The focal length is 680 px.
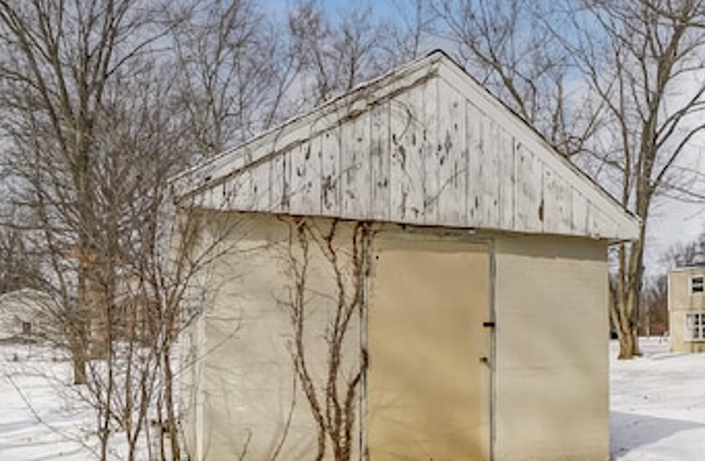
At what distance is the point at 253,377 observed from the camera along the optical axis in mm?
6016

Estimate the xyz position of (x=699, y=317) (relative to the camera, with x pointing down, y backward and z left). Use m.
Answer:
(4.21, -31.72, -16.88)

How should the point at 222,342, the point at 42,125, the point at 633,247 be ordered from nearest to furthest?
1. the point at 222,342
2. the point at 42,125
3. the point at 633,247

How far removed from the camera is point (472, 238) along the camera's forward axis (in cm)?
683

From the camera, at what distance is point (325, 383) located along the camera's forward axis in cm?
621

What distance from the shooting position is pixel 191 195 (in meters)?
5.78

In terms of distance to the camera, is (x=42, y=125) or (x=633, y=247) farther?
(x=633, y=247)

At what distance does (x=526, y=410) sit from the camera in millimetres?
6807

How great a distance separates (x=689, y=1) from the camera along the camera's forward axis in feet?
63.7

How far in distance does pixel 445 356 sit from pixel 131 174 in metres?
3.34

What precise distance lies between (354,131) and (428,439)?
305 cm

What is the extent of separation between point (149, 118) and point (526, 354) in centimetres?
470

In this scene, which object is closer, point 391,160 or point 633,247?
point 391,160

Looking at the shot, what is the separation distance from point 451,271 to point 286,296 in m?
1.70

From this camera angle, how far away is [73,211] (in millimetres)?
6584

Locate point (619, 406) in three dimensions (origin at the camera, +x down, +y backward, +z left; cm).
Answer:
(315, -1173, -479)

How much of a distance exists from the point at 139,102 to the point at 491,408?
622cm

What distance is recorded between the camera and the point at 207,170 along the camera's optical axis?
582 centimetres

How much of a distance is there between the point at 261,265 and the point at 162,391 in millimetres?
1492

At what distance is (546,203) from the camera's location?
22.9ft

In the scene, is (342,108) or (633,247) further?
(633,247)

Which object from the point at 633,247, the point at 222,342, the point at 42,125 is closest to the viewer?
the point at 222,342

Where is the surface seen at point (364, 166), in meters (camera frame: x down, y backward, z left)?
(-0.60, -6.43, -0.13)
